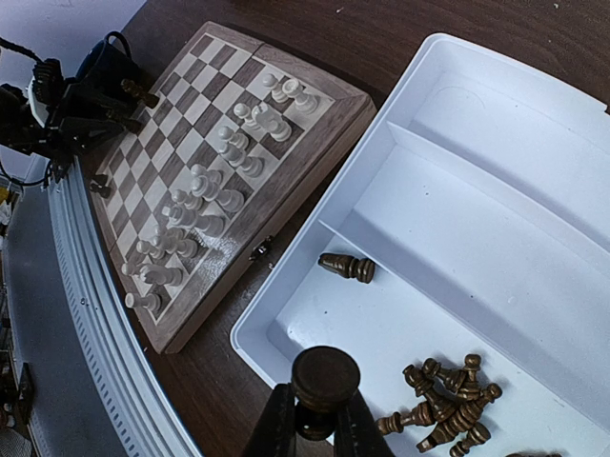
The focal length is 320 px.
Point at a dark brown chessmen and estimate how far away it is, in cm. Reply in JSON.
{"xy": [346, 266], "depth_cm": 20.9}
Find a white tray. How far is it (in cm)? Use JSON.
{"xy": [473, 188], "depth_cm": 19.8}
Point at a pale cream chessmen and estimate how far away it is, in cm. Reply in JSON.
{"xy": [306, 102], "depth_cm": 23.4}
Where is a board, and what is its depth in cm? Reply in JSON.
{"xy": [216, 73], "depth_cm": 30.9}
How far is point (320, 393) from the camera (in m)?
0.068
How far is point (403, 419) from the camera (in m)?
0.175
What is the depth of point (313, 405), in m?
0.070
